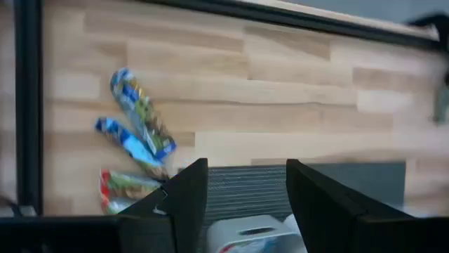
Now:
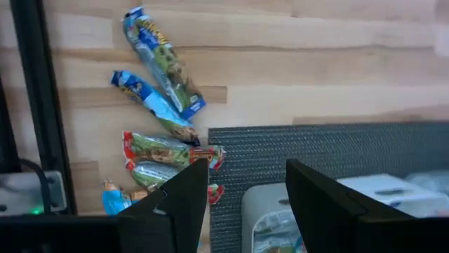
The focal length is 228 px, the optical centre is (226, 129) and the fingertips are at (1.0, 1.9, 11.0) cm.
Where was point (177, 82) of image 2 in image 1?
[152, 128]
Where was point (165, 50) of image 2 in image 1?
[144, 102]
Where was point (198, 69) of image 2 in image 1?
[172, 118]
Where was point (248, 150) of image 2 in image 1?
[212, 188]
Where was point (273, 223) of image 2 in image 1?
[233, 252]
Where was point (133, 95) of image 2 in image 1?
[113, 139]
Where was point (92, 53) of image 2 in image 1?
[80, 102]
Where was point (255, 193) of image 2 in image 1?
[220, 225]
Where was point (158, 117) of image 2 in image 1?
[135, 157]
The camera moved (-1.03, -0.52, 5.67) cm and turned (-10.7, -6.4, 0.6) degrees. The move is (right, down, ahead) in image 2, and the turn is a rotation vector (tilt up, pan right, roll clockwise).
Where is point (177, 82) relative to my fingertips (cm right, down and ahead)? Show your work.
In image 1: (152, 128)
Lens distortion: small
Without the rotation = (152, 128) rotated by (10.7, 6.4, -0.6) degrees = (178, 86)
Shift in y = 86 - 82 = 4 px, too small to triangulate
Estimated depth ≈ 26.6 cm
Right of the camera = (x - centre x) × depth / focal length = (177 - 226) × 26.6 / 228 = -5.7 cm
Down from the camera = (y - centre y) × depth / focal length = (82 - 129) × 26.6 / 228 = -5.5 cm
From the fingertips = (right, down, depth) - fingertips = (-5.7, -5.5, 26.6) - (1.0, 1.9, 11.0) = (-6.7, -7.4, 15.6) cm
Between the fingers? no
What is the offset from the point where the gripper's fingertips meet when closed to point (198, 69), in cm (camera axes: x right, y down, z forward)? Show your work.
In image 1: (172, 118)
Lens distortion: small
Without the rotation = (172, 118) rotated by (10.7, 6.4, -0.6) degrees = (197, 75)
Shift in y = 75 - 69 = 6 px, too small to triangulate
Estimated depth ≈ 28.7 cm
Right of the camera = (x - centre x) × depth / focal length = (198 - 226) × 28.7 / 228 = -3.5 cm
Down from the camera = (y - centre y) × depth / focal length = (69 - 129) × 28.7 / 228 = -7.6 cm
From the fingertips = (right, down, depth) - fingertips = (-3.5, -7.6, 28.7) - (1.0, 1.9, 11.0) = (-4.5, -9.5, 17.7) cm
Between the fingers? no
